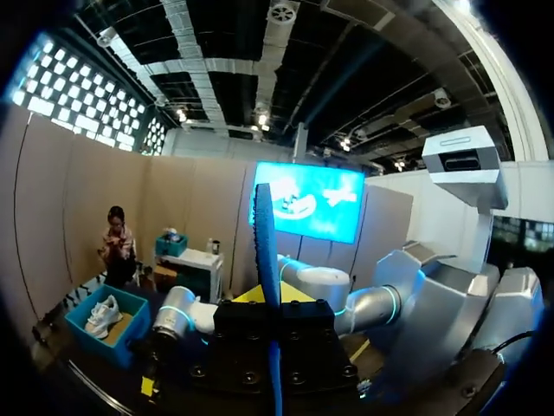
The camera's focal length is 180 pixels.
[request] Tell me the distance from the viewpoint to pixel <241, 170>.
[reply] Around 222 cm
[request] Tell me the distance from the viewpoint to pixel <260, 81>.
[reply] Around 374 cm
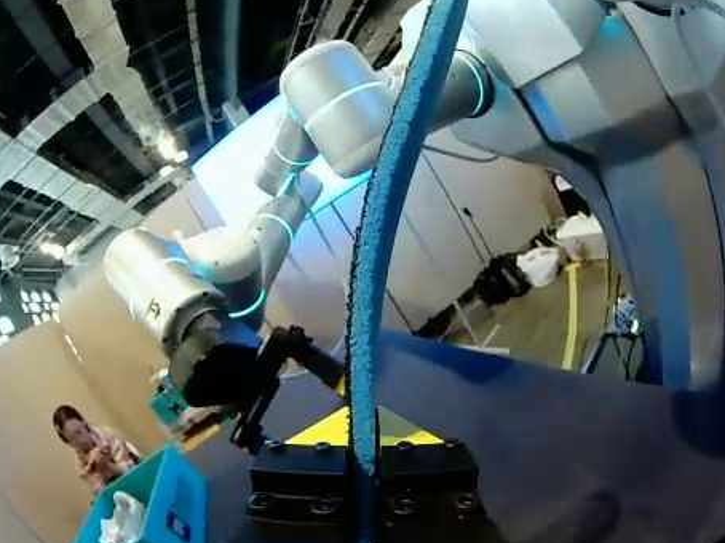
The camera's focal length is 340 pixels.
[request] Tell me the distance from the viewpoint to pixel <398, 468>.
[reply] Around 7 cm
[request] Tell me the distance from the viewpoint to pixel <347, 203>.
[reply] Around 222 cm
